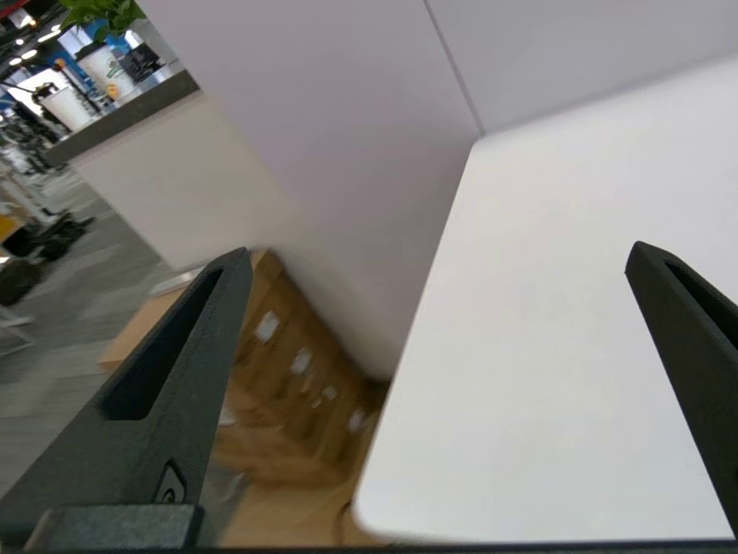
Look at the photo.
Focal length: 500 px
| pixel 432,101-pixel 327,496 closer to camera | pixel 432,101 |
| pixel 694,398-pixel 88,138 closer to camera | pixel 694,398 |
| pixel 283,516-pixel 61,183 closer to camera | pixel 283,516 |
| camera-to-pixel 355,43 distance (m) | 0.73 |
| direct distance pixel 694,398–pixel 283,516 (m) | 1.44 |
